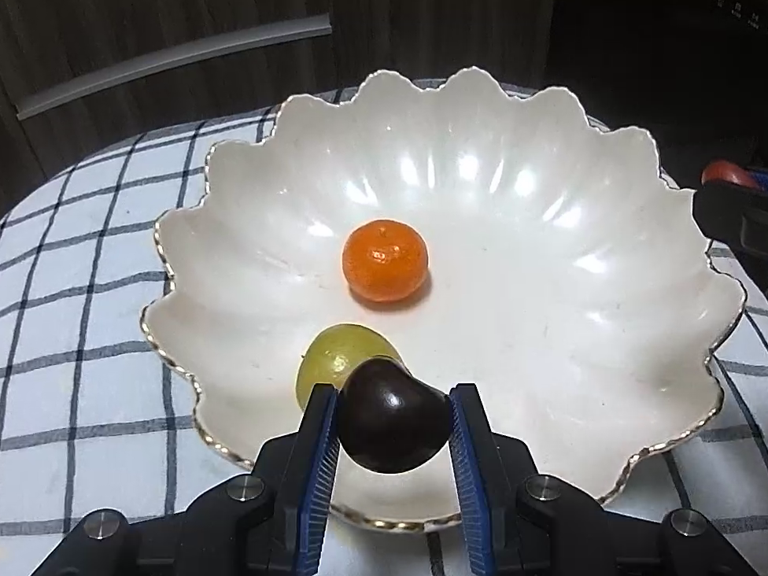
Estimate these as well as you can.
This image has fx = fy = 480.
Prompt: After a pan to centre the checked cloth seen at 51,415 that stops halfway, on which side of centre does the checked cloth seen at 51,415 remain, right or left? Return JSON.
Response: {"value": "left"}

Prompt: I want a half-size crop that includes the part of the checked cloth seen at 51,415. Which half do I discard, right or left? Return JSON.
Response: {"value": "right"}

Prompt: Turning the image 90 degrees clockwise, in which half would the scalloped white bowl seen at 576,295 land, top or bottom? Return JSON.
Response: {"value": "bottom"}

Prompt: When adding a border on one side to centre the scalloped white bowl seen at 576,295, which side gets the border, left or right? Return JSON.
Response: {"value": "right"}

